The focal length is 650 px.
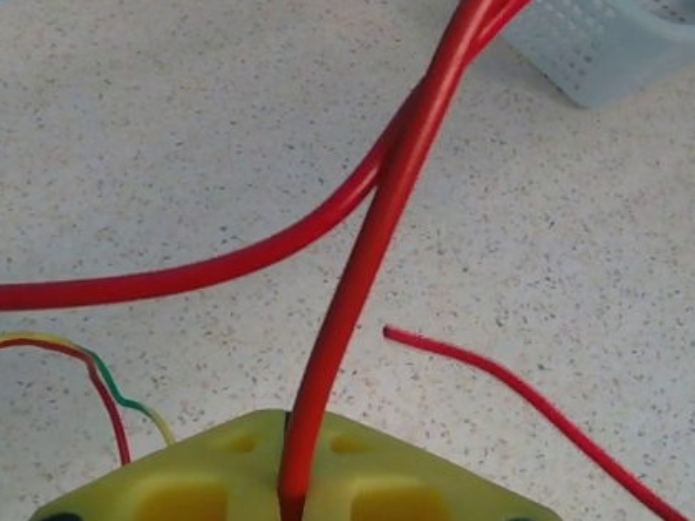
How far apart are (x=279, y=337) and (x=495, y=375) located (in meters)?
0.117

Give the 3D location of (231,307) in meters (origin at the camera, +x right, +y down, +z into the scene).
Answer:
(-0.063, 0.025, 0.346)

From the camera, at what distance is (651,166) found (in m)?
0.470

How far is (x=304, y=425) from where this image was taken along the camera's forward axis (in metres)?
0.073

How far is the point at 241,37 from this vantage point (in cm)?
46.0

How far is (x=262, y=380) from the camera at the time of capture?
32.9 cm

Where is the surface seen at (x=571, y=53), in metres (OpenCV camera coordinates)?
(0.155, -0.144, 0.455)

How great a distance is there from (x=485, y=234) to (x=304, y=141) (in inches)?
5.06

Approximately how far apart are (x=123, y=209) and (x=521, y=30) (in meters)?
0.322

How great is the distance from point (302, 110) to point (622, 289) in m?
0.230

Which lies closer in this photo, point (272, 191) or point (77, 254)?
point (77, 254)

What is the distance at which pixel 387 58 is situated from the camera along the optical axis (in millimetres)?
478

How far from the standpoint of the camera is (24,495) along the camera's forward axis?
10.94 inches

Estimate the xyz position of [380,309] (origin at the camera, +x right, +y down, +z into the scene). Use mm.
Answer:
(17, 26, 365)

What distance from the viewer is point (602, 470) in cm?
34.2

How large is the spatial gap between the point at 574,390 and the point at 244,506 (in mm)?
325

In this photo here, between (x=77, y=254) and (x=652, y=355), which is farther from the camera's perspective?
(x=652, y=355)

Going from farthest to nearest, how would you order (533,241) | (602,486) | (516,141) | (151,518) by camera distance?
(516,141), (533,241), (602,486), (151,518)

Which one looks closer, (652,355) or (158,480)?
(158,480)

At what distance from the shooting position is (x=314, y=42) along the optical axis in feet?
1.554

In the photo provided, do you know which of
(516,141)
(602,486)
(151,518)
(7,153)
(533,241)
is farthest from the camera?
(516,141)

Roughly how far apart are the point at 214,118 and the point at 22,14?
169 mm

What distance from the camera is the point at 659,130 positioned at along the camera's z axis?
493 mm
